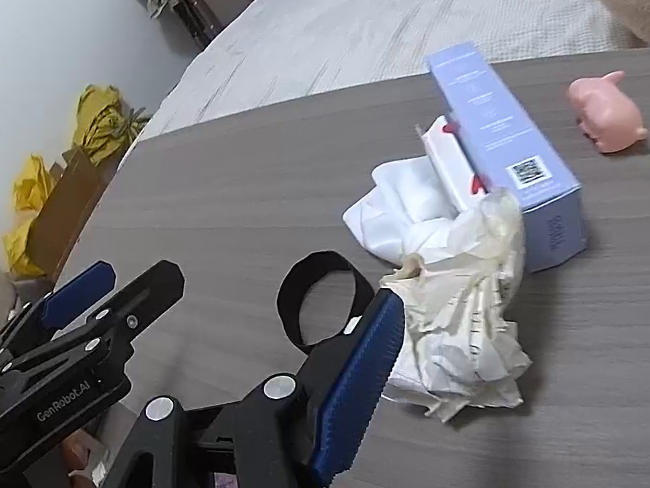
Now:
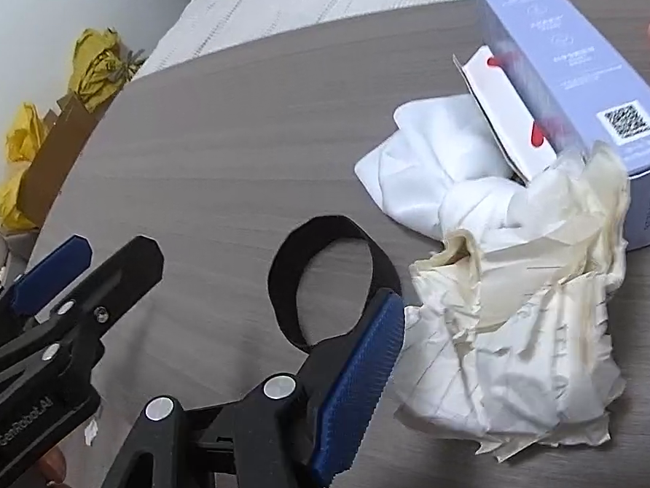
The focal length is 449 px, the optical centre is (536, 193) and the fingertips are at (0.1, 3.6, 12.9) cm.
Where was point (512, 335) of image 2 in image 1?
[443, 318]
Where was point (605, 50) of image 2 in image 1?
[520, 118]
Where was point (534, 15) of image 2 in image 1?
[471, 92]
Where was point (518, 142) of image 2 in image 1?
[461, 191]
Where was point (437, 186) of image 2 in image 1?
[402, 226]
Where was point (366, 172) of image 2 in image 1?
[351, 219]
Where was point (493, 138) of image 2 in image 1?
[444, 189]
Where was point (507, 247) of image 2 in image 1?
[439, 260]
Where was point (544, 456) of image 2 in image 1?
[480, 421]
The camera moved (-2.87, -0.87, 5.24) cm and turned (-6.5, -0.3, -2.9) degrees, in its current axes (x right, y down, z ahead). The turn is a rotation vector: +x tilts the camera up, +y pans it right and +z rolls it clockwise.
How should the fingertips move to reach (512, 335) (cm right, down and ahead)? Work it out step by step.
In image 1: (443, 318)
Lens distortion: small
Without the rotation = (443, 318) rotated by (6.5, 0.3, 2.9) degrees = (443, 260)
Shift in y = 260 − 335 = -75 px
Pixels from centre = 260 − 193 = 67 px
Depth = (focal length × move down − pixels from centre × move ahead) / shift = (449 × (-0.87) − 67 × 5.24) / (-75) = (-390.63 − 351.08) / (-75) = -741.71 / (-75) = 9.9 cm
Right of the camera = (x − centre x) × depth / focal length = (512 − 536) × 9.9 / 449 = -0.5 cm
Down from the camera = (y − centre y) × depth / focal length = (335 − 193) × 9.9 / 449 = 3.1 cm
From the fingertips = (right, down, depth) − fingertips = (-0.5, 3.1, 9.9) − (0.1, 3.6, 12.9) = (-0.6, -0.5, -3.0) cm
If I closed now, would that point be between the fingertips? maybe
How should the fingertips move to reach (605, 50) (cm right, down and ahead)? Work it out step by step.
In image 1: (520, 118)
Lens distortion: small
Without the rotation = (520, 118) rotated by (6.5, 0.3, 2.9) degrees = (527, 64)
Shift in x = 527 − 605 = -78 px
Pixels from centre = 527 − 536 = -9 px
Depth = (focal length × move right − pixels from centre × move ahead) / shift = (449 × (-2.87) − (-9) × 5.24) / (-78) = (-1288.63 − (-47.16)) / (-78) = -1241.47 / (-78) = 15.9 cm
Right of the camera ≈ 2.6 cm
Down from the camera ≈ -5.3 cm
From the fingertips = (right, down, depth) − fingertips = (2.6, -5.3, 15.9) − (0.1, 3.6, 12.9) = (2.5, -8.9, 3.0) cm
If I closed now, would that point be between the fingertips? no
